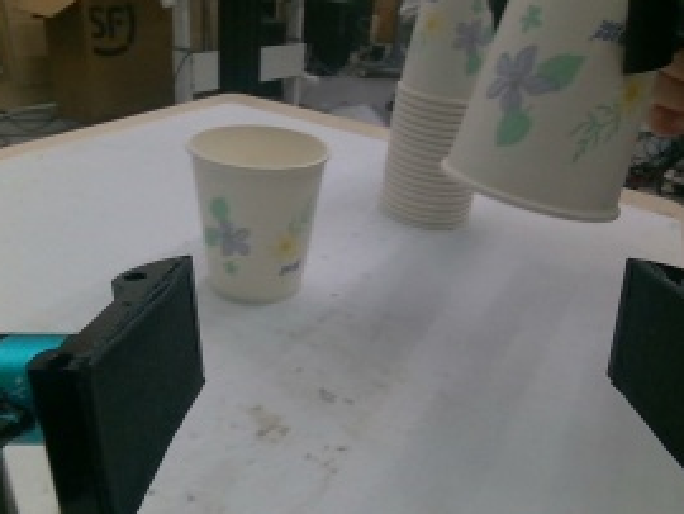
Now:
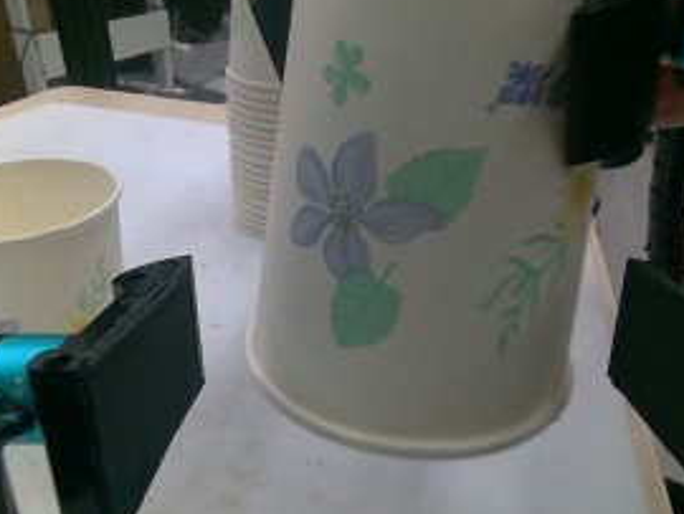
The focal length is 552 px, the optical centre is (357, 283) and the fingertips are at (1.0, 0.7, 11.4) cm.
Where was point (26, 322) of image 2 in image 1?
[253, 234]
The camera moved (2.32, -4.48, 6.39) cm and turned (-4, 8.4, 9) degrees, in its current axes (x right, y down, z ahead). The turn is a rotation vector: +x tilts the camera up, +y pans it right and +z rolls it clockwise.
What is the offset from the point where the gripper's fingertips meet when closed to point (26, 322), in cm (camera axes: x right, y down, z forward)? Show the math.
Match in image 1: (253, 234)
Lens distortion: small
Without the rotation = (253, 234) rotated by (4, -8.4, -9) degrees = (155, 216)
Parallax in x = 155 - 26 = 129 px
Pixels from centre = 155 - 357 = -202 px
Depth = (focal length × move right - pixels from centre × move ahead) / parallax = (552 × 2.32 - (-202) × 6.39) / 129 = (1280.64 - (-1290.78)) / 129 = 2571.42 / 129 = 19.9 cm
Right of the camera = (x - centre x) × depth / focal length = (26 - 357) × 19.9 / 552 = -11.9 cm
Down from the camera = (y - centre y) × depth / focal length = (322 - 283) × 19.9 / 552 = 1.4 cm
Offset = (right, down, depth) - fingertips = (-11.9, 1.4, 19.9) - (1.0, 0.7, 11.4) = (-12.9, 0.7, 8.5) cm
Between the fingers? no
